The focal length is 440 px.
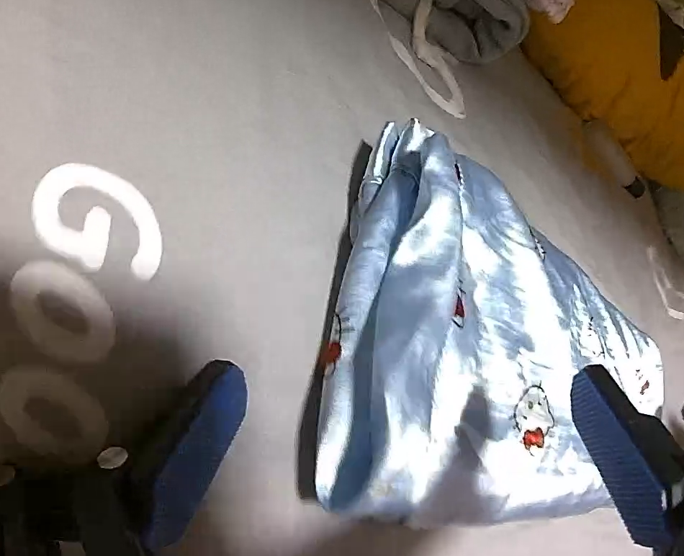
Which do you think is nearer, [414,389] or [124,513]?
[124,513]

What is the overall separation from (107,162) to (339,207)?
0.085m

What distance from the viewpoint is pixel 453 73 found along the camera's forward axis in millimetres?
304

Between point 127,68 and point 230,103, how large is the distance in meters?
0.040

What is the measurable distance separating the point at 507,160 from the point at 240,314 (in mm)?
249

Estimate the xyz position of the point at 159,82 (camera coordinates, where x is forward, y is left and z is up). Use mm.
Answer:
(126, 62, 62)

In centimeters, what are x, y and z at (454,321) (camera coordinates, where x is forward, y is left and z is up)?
(13.3, -3.5, -1.4)

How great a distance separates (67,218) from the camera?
9.4 centimetres

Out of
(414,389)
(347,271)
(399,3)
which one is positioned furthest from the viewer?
(399,3)

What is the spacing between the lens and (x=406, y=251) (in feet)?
0.437

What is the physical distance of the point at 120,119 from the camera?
0.112 m

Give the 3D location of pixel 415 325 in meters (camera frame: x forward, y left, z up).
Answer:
(0.120, -0.020, -0.013)

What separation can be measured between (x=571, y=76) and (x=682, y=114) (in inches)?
9.95

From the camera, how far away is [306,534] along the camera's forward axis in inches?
4.17

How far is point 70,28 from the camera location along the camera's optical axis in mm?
106

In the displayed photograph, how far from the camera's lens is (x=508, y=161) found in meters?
0.298

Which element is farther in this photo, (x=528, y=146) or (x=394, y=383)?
(x=528, y=146)

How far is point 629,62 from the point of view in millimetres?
417

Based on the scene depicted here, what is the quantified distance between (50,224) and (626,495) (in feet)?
0.478

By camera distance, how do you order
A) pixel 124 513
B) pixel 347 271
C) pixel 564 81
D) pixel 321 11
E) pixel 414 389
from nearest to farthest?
pixel 124 513
pixel 414 389
pixel 347 271
pixel 321 11
pixel 564 81

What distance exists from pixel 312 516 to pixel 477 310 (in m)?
0.086

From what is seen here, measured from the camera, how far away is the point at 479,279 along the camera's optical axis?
0.151 m

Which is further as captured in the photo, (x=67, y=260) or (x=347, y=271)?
(x=347, y=271)
